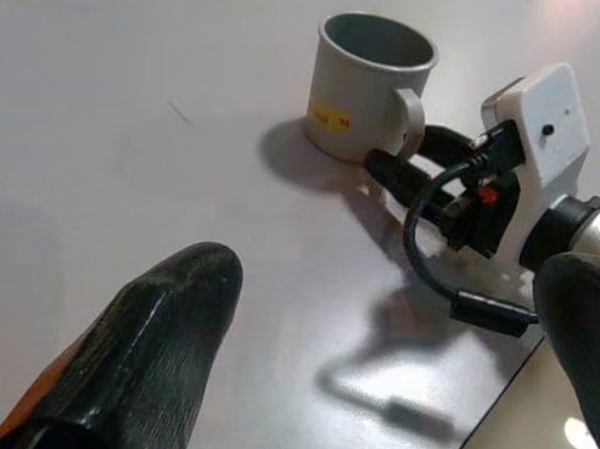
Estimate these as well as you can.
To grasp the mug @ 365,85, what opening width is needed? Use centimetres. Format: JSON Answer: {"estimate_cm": 7.5}
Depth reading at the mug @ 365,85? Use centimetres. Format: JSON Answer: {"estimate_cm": 31.1}
